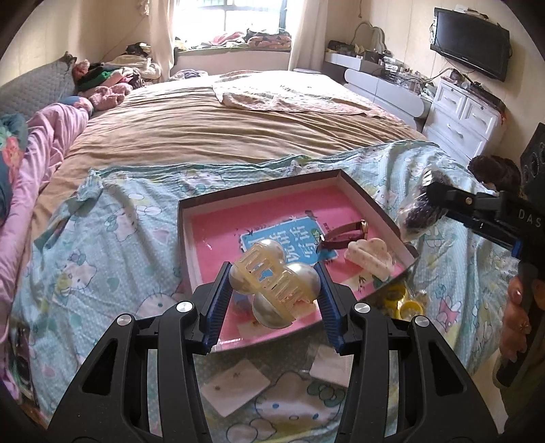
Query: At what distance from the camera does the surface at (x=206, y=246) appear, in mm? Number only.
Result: 287
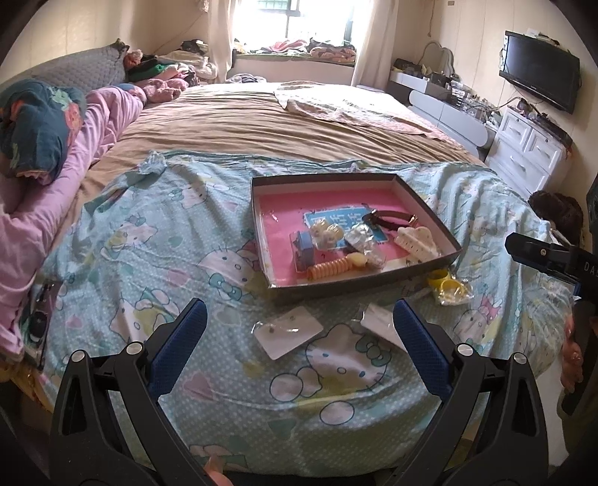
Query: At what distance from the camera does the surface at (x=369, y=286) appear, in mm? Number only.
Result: 273
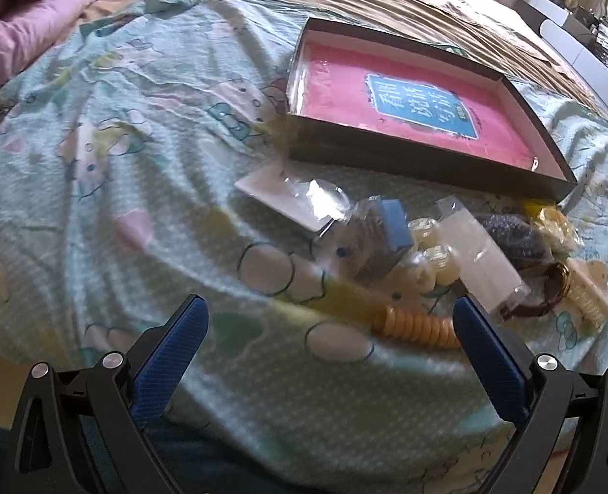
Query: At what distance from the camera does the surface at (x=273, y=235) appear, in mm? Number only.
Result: 180
